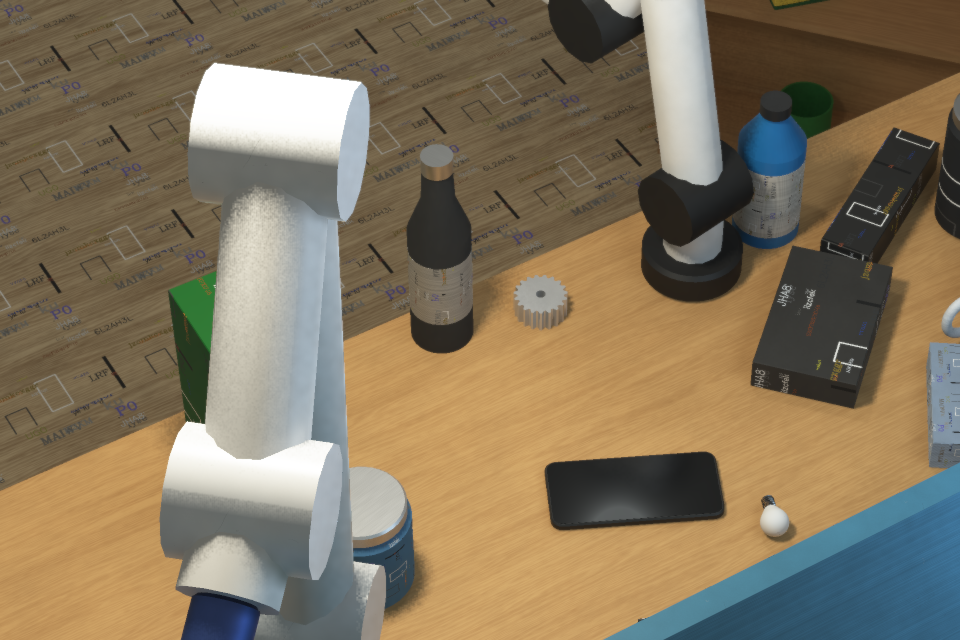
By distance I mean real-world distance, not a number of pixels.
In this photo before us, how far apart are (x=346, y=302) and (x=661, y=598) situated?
1.565 meters

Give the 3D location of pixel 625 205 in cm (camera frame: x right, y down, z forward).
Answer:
(21.3, -16.8, 406.3)

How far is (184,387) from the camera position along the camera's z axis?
2475 millimetres

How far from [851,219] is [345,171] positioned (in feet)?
3.144

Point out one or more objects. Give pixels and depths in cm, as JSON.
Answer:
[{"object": "bottle", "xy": [439, 259], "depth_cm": 254.2}, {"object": "bulb", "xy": [773, 518], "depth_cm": 246.2}]

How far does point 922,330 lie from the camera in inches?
104.30

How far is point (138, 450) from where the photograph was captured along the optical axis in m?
2.558

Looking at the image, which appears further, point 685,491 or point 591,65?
point 591,65

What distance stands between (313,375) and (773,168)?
0.886m

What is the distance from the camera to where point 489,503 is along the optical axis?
2510 mm

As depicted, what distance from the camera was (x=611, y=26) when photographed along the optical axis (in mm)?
2508

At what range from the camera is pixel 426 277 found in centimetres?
256.3

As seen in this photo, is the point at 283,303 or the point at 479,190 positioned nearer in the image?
the point at 283,303

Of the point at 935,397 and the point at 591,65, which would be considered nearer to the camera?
the point at 935,397

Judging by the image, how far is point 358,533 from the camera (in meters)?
2.353

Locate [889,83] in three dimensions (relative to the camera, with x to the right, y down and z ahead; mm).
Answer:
(607, -351, 4107)

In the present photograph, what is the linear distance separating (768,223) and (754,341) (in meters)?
0.130

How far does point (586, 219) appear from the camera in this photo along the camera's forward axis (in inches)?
159.21
